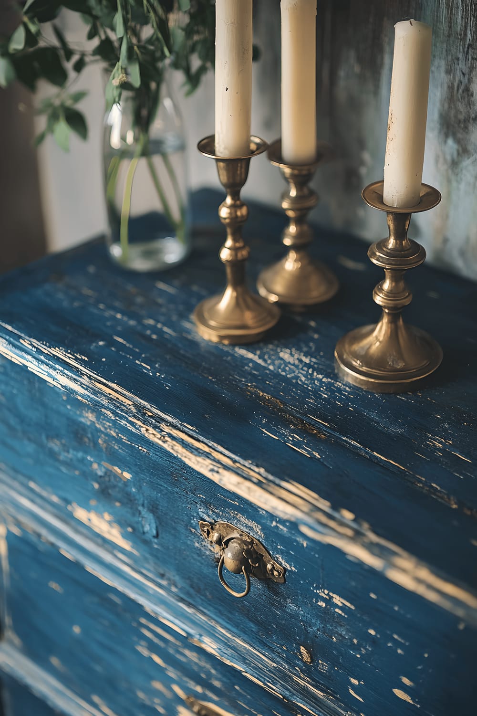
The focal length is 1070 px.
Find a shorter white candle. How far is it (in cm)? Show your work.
Position in the image: (408, 114)
Endpoints: (400, 205), (415, 20)
Apparent size = sqrt((415 - 400)^2 + (205 - 20)^2) = 186 px
True size ≈ 11.6 cm
Distance from the camera = focal length * true size / apparent size = 1070 * 11.6 / 186 = 66.7 cm
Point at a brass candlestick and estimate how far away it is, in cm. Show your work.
Position in the image: (390, 336)
Endpoints: (382, 392), (423, 184)
Apparent size = sqrt((423 - 382)^2 + (392 - 184)^2) = 212 px
True size ≈ 14.8 cm
Distance from the camera = focal length * true size / apparent size = 1070 * 14.8 / 212 = 74.7 cm
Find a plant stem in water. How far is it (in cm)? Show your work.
Position in the image: (128, 201)
Endpoints: (122, 260), (141, 135)
Apparent size = sqrt((141 - 122)^2 + (260 - 135)^2) = 126 px
True size ≈ 10.6 cm
Distance from the camera = focal length * true size / apparent size = 1070 * 10.6 / 126 = 90.0 cm
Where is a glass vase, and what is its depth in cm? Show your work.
Position in the image: (147, 180)
Endpoints: (144, 89), (148, 270)
Apparent size = sqrt((148 - 144)^2 + (270 - 89)^2) = 181 px
True size ≈ 15.4 cm
Distance from the camera = focal length * true size / apparent size = 1070 * 15.4 / 181 = 91.0 cm
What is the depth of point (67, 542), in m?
0.885
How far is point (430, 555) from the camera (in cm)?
63.4
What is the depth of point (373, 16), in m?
0.837
